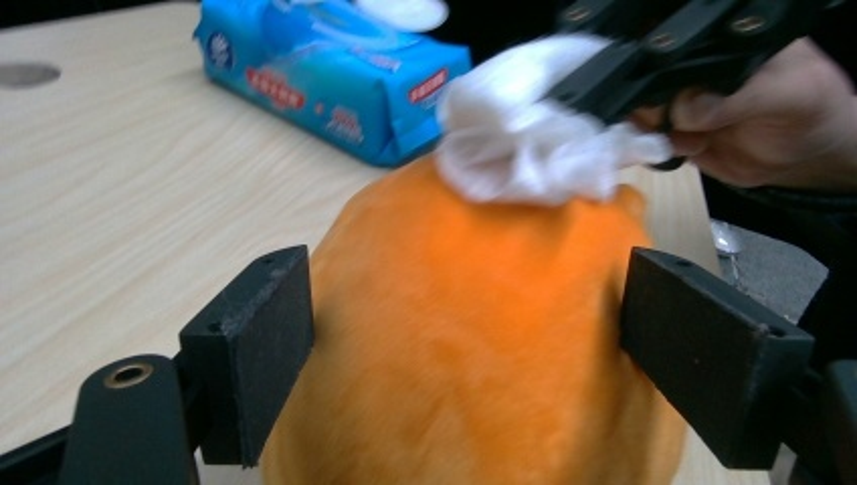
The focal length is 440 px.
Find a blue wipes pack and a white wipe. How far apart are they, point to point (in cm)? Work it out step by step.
Blue wipes pack: at (348, 75), depth: about 28.3 cm
White wipe: at (534, 152), depth: about 10.8 cm
Offset across the image: about 11.6 cm
Depth offset = 28.3 - 10.8 = 17.5 cm
Straight-line distance = sqrt(offset across the image^2 + depth offset^2) = sqrt(11.6^2 + 17.5^2) = 21.0 cm
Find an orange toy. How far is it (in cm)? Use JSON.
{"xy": [471, 382], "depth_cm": 9.0}
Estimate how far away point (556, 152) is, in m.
0.108
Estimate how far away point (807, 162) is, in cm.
19.9
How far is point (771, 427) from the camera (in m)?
0.065
